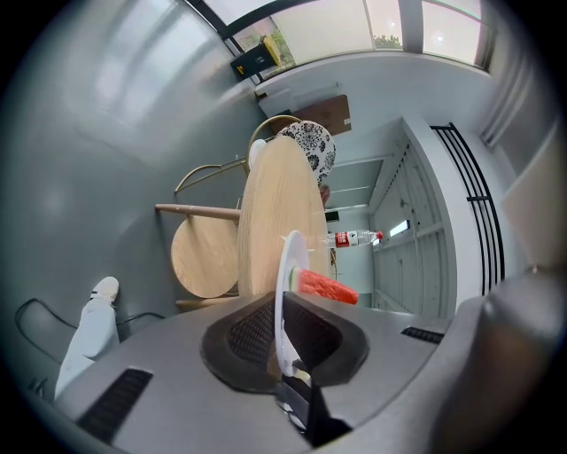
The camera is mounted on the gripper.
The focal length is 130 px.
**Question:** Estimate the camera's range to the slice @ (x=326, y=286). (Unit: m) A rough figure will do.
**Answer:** 0.12 m

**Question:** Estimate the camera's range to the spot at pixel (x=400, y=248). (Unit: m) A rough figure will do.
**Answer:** 2.79 m

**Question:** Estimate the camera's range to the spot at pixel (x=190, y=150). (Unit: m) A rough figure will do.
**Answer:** 0.66 m

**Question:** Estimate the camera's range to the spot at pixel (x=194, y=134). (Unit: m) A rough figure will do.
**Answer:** 0.68 m

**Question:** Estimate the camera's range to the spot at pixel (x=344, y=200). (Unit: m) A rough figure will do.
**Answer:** 4.66 m

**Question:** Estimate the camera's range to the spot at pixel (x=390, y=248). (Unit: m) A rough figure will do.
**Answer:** 3.37 m

